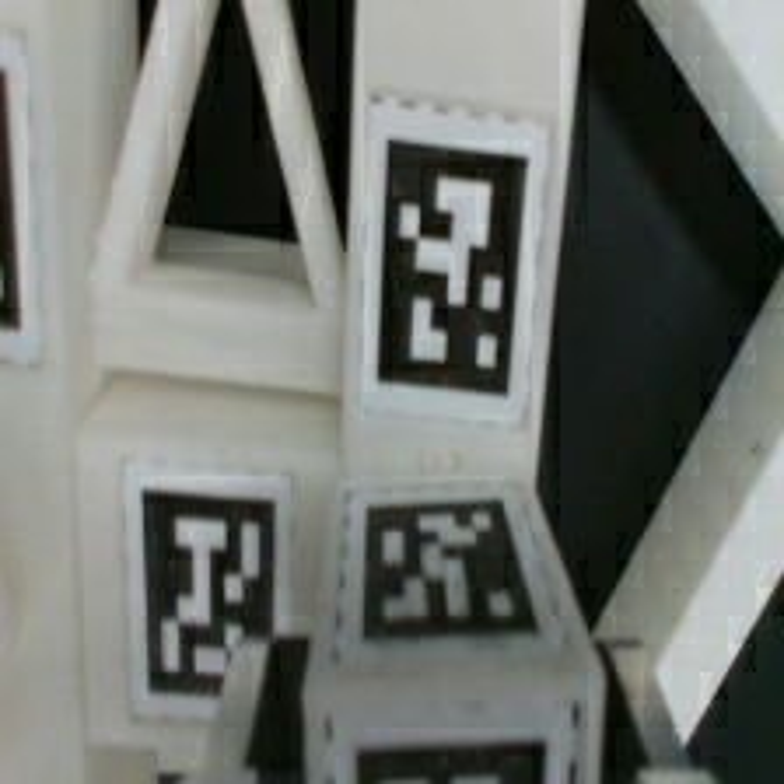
The depth of the square tag seen at (456, 197) is 7.3 cm.
From the image, the width of the square tag seen at (456, 197) is estimated at 2.2 cm.
